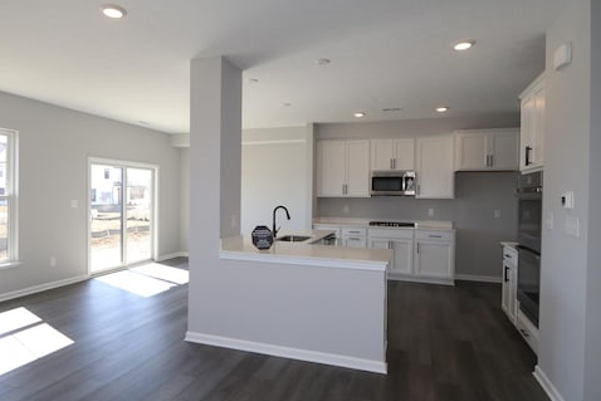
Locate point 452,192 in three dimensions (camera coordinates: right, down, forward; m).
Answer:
(2.36, -0.12, 6.00)

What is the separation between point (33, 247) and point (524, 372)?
19.0 feet

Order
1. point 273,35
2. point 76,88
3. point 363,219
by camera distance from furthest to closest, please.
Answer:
point 363,219 → point 76,88 → point 273,35

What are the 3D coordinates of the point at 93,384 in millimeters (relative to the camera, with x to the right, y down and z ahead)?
(-1531, 1355, 2607)

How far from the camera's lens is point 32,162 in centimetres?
475

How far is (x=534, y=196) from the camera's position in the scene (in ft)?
10.7

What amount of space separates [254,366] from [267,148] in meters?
4.63

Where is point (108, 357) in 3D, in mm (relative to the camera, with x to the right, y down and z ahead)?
(-1644, 1343, 3027)

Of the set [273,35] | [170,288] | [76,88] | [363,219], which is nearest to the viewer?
[273,35]

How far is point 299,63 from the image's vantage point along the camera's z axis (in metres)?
3.53

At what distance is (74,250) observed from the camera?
547cm

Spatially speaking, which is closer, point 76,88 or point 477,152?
point 76,88

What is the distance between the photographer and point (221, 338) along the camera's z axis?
11.1ft

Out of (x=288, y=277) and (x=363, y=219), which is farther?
(x=363, y=219)

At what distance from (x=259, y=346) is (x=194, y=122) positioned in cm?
214

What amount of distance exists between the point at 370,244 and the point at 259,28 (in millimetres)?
4040

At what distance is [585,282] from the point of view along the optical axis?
7.46 feet

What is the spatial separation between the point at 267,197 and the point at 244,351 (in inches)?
157

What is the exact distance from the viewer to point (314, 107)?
17.4 ft

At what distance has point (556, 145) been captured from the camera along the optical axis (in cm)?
268

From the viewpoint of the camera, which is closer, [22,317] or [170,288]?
[22,317]

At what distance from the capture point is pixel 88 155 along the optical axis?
18.4 feet

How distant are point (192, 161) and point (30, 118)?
121 inches
